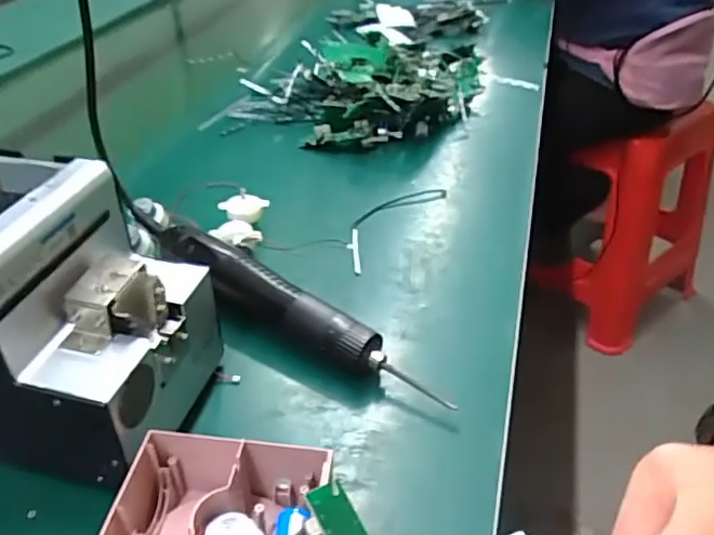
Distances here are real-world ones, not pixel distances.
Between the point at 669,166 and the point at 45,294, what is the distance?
1370 mm

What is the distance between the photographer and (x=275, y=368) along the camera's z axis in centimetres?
43.3

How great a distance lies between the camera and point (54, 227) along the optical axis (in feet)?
1.076

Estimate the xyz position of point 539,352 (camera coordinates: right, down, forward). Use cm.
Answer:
(40.6, 19.6, 147.6)

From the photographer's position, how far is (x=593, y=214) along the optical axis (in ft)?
4.750

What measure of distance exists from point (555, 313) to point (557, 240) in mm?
172

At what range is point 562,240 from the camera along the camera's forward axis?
4.947 feet

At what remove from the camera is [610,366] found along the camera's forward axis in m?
1.460

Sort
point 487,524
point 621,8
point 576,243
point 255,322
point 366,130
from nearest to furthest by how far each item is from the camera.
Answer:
point 487,524, point 255,322, point 366,130, point 621,8, point 576,243

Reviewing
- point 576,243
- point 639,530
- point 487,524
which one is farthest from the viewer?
point 576,243

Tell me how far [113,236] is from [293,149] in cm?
37.8

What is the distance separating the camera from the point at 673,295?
172.3 cm

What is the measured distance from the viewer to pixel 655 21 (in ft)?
3.970

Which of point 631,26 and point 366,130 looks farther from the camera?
point 631,26

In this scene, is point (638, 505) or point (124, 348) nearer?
point (638, 505)

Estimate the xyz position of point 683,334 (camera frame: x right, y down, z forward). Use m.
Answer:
(0.738, 0.158, 1.531)

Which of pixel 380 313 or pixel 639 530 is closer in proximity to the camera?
pixel 639 530

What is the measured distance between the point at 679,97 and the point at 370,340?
108.9 cm

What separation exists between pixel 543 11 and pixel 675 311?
0.825 m

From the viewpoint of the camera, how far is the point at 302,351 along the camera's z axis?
16.79 inches

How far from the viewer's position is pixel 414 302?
506 mm

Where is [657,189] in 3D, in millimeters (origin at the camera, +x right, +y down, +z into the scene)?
(629, -160, 1440)

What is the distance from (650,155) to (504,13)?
437mm
